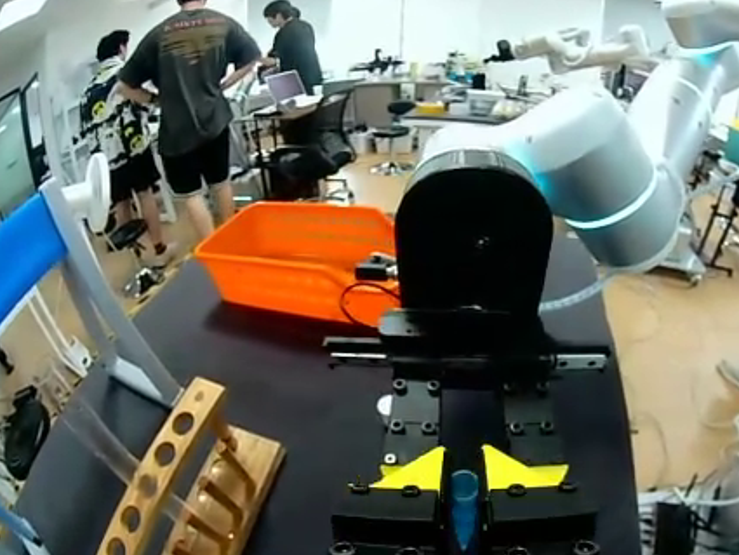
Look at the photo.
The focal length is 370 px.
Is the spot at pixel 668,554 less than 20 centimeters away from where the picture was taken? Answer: No.
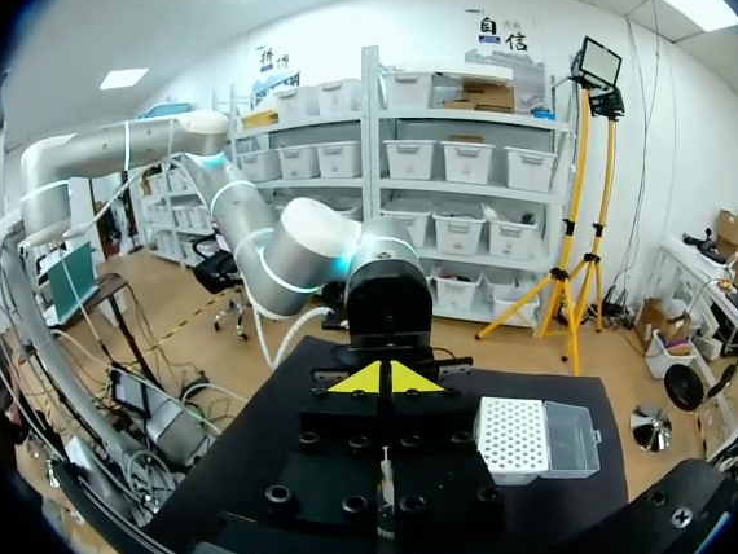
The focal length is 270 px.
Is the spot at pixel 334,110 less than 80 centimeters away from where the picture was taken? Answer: No.
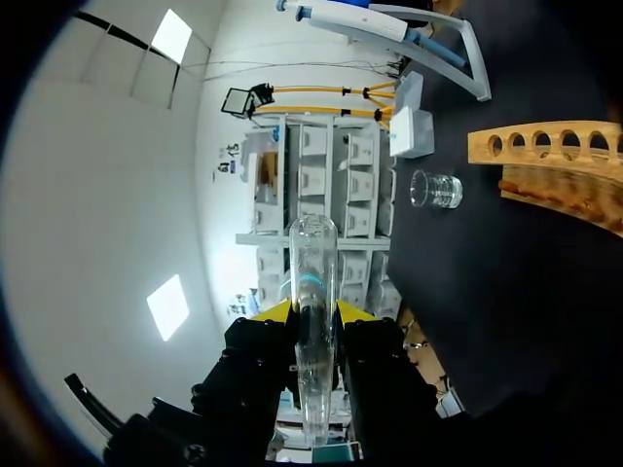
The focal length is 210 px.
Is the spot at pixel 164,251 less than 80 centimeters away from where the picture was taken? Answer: No.
